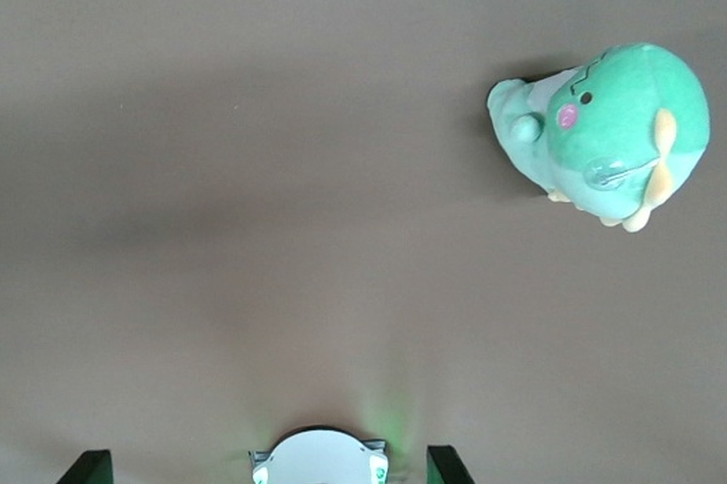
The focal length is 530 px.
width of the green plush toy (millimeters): 151
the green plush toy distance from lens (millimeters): 358
